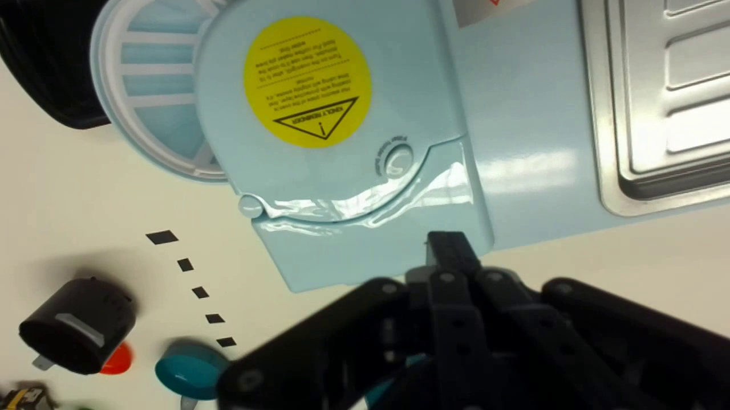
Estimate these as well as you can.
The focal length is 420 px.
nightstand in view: No
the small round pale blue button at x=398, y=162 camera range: 224 millimeters
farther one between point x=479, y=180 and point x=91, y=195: Point x=91, y=195
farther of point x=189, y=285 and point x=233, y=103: Point x=189, y=285
